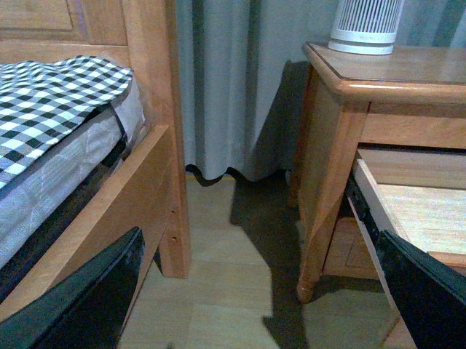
Question: Say the depth of the checked bed cover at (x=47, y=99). Use cm. Round it.
Answer: The camera is 30 cm from the checked bed cover.

Question: Side of the checked bed cover with respect to the end effector: left or right?
Answer: I'd say left.

